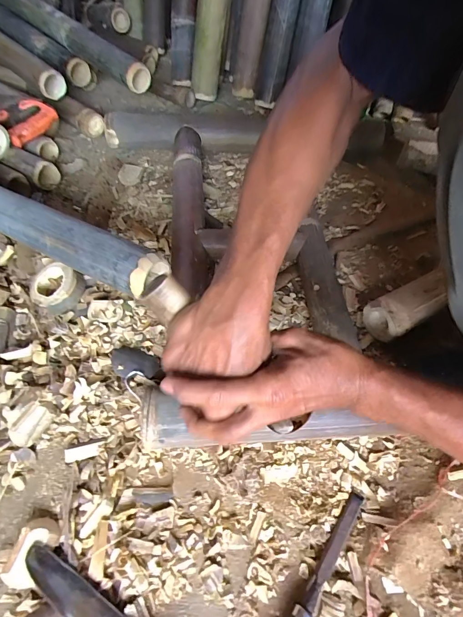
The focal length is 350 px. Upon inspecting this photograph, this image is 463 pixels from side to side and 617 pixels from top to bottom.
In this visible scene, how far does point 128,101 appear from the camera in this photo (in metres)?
0.905

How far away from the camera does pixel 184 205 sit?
23.98 inches

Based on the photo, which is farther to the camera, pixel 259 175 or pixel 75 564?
pixel 75 564

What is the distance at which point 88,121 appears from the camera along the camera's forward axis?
798 millimetres

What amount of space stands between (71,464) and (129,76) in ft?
2.414

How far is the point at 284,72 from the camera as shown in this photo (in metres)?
0.881

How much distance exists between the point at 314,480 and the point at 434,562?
148 mm

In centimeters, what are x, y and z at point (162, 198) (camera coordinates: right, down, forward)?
(-14.0, -22.2, 70.3)

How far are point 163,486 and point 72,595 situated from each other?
0.430ft

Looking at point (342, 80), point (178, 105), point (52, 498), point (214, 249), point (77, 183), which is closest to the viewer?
point (342, 80)

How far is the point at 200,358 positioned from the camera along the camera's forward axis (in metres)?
0.298

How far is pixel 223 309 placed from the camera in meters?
0.283

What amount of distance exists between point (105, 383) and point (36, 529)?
0.173m

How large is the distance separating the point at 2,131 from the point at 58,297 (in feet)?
1.290

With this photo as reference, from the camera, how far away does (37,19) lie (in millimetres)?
833

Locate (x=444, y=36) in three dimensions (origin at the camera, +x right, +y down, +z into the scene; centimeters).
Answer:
(14.4, -18.4, 23.4)

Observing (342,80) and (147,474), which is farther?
(147,474)

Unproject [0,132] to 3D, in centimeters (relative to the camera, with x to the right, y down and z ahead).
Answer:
(-43.8, -33.4, 65.9)

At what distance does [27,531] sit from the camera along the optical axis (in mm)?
385

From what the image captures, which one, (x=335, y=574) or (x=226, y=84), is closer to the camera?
(x=335, y=574)

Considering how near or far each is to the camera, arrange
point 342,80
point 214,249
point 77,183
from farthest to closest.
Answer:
1. point 77,183
2. point 214,249
3. point 342,80

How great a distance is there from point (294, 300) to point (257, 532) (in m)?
0.333

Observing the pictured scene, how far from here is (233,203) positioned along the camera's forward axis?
0.700 m
